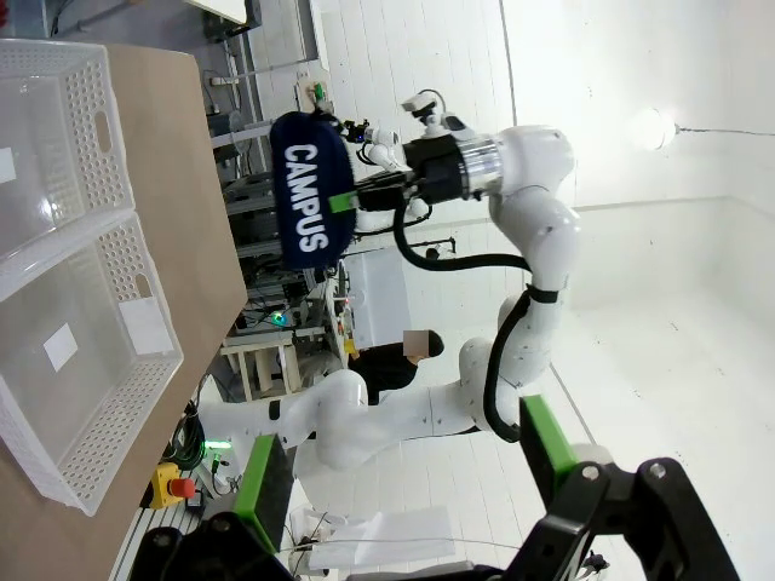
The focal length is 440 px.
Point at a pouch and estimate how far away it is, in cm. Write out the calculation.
Position in the image: (305, 195)
Opposite edges: (274, 192), (353, 186)
Apparent size = √((353 − 274)² + (192 − 186)²) = 79 px
Actual size ≈ 10.4 cm
Distance = focal length × actual size / apparent size = 440 × 10.4 / 79 = 57.9 cm
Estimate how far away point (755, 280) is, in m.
3.519
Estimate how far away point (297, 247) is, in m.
0.573
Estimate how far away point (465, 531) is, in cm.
263.5
